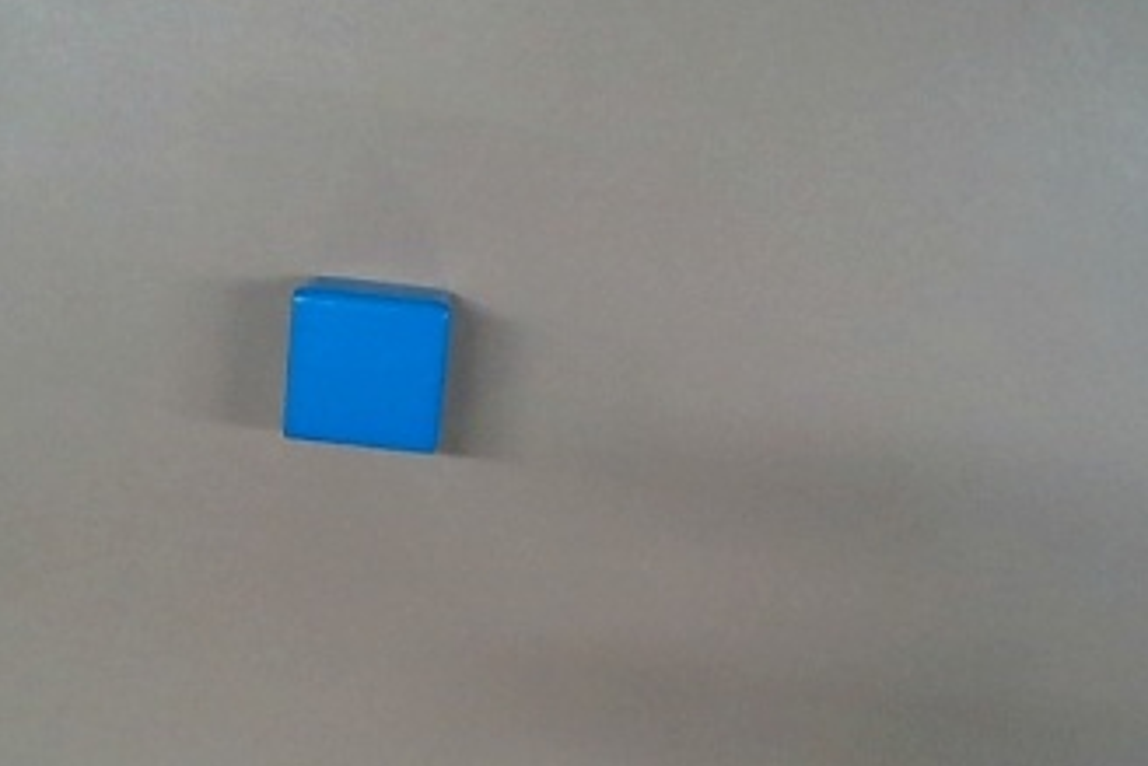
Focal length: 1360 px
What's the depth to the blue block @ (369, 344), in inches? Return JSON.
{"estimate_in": 17.1}
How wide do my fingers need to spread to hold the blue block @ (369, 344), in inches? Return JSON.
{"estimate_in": 2.0}
